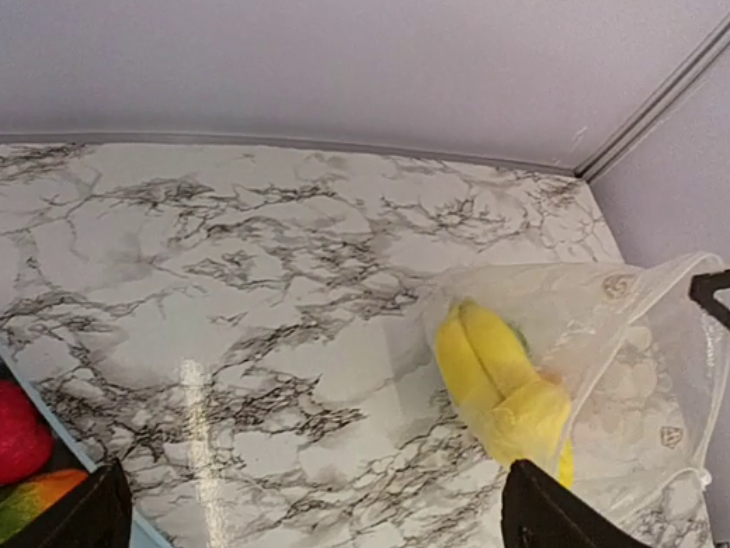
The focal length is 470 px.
[request] To reach the yellow pear-shaped toy fruit located at [493, 340], which vertical direction in the picture must the red fruit located at [0, 434] travel?
[reply] up
[request] Based on the image, should the gripper go right or left to line up with the red fruit located at [0, 434]?
[reply] left
[request] Horizontal direction for moving the yellow pear-shaped toy fruit located at [493, 340] to the red fruit located at [0, 434]? (left/right)
[reply] left
